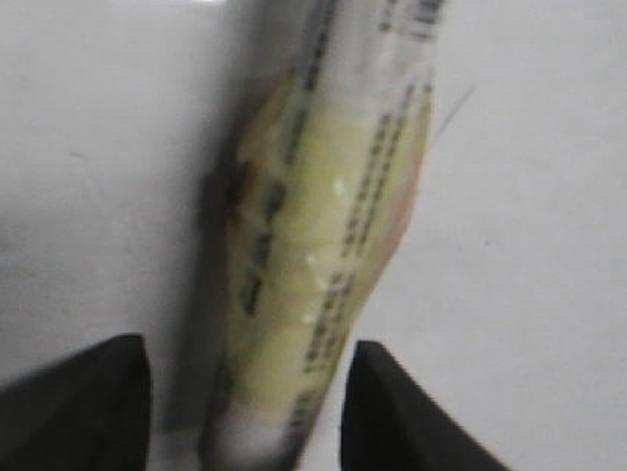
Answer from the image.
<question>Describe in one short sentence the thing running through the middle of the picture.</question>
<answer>It is a long, yellowish object with whitish ends and rows of dark marks.</answer>
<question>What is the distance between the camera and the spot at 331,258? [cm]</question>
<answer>9.0 cm.</answer>
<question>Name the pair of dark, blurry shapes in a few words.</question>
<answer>Gripper fingers</answer>
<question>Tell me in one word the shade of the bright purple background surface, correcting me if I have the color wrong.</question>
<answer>Grey</answer>
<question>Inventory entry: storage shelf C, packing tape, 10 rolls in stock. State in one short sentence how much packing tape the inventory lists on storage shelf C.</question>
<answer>The inventory lists 10 rolls of packing tape.</answer>
